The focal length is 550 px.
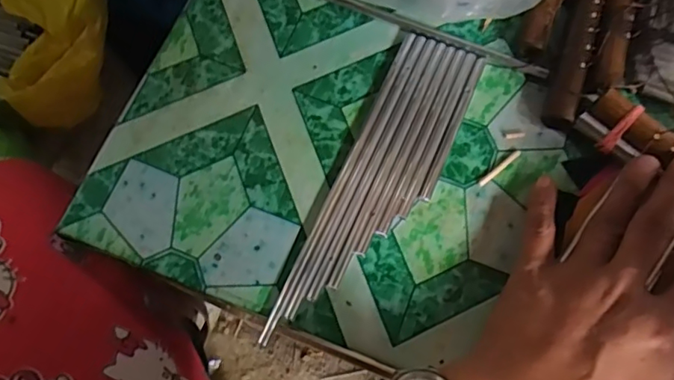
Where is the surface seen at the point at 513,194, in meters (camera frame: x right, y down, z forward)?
(0.101, 0.002, 0.316)

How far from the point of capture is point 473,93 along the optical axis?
0.333 metres

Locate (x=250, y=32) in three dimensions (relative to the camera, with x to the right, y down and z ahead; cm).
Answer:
(-5.4, -9.9, 34.7)

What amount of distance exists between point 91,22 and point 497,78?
0.346m

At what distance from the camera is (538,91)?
335 millimetres

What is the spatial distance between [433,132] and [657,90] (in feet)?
0.436

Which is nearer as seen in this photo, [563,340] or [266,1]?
[563,340]

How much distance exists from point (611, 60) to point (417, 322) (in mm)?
191

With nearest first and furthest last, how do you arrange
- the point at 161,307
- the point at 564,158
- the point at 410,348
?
the point at 410,348
the point at 564,158
the point at 161,307

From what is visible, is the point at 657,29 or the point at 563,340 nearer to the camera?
the point at 563,340

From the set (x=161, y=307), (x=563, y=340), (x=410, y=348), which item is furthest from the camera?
(x=161, y=307)

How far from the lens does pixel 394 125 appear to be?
0.323 metres

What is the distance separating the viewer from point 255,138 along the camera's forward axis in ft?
1.067

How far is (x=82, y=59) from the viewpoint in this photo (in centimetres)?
47.4

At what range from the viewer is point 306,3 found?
13.91 inches

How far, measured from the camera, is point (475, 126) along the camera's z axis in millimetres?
329

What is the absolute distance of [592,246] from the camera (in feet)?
0.915

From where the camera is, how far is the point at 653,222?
273 mm

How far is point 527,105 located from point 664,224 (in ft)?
0.334

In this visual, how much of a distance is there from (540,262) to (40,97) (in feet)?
1.340

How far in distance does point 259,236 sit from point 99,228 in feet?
0.293

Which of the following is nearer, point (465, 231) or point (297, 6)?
point (465, 231)

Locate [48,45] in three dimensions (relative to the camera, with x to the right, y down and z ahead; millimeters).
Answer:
(-252, -127, 483)
